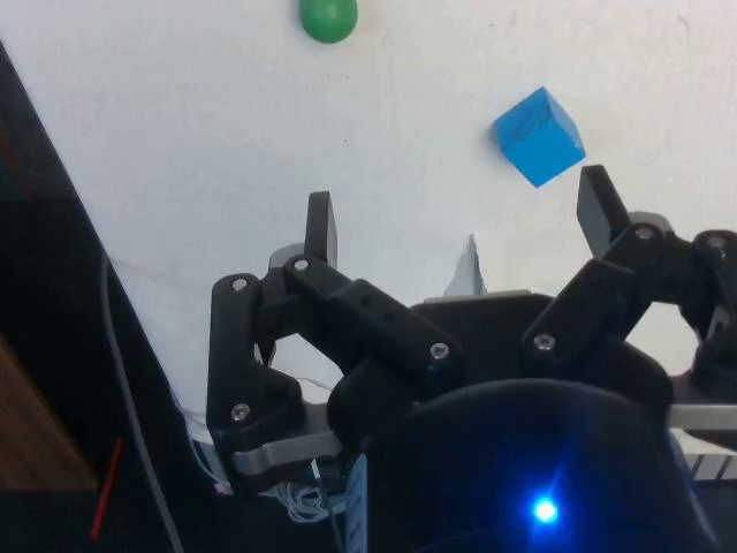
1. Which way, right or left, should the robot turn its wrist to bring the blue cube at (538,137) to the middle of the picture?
Right
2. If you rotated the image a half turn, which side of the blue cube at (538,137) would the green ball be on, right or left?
Right
